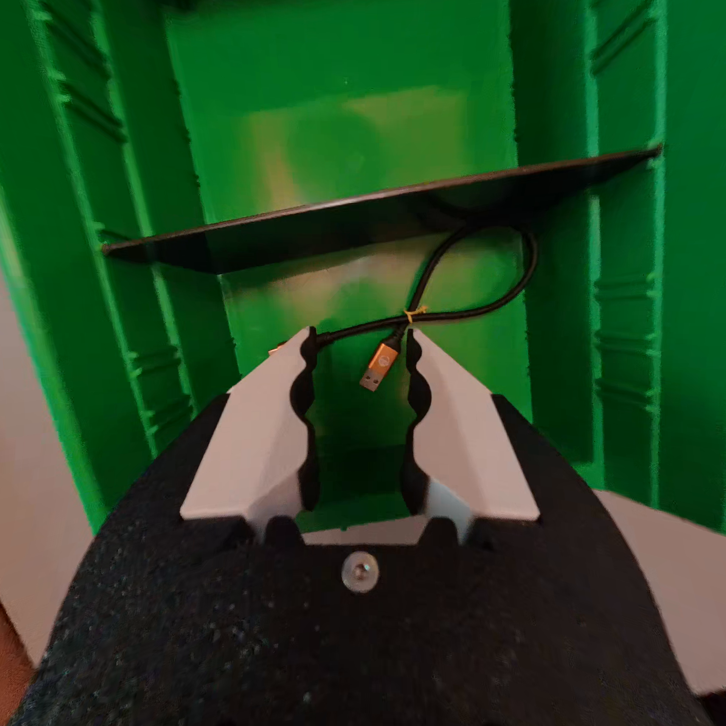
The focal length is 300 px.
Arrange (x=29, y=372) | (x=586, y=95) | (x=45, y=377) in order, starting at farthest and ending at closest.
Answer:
(x=29, y=372), (x=586, y=95), (x=45, y=377)

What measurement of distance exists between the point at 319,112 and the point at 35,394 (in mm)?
243

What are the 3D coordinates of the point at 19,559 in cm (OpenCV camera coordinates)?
(-23.9, 13.6, 21.2)

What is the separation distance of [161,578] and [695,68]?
0.632ft

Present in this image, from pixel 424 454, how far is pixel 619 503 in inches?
9.17

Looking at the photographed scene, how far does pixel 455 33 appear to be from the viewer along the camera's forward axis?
16.3 cm

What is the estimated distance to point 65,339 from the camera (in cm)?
9.4

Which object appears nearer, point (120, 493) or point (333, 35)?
point (120, 493)

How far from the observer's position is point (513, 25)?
160 mm

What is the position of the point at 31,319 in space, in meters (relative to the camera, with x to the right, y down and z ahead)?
(-0.095, -0.012, 0.087)

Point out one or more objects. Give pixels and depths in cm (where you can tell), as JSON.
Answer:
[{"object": "orange-collared USB plug", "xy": [377, 365], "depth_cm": 18.5}, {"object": "black cable", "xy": [486, 309]}, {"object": "black divider", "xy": [373, 212], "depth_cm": 12.0}, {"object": "green bin", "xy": [346, 118], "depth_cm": 16.9}]

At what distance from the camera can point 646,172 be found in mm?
112

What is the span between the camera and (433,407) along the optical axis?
89mm

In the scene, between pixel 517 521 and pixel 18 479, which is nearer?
pixel 517 521

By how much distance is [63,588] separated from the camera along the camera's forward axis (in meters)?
0.216

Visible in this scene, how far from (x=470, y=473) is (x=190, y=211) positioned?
18.2cm

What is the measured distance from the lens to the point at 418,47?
164mm

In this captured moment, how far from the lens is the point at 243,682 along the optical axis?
0.039 metres
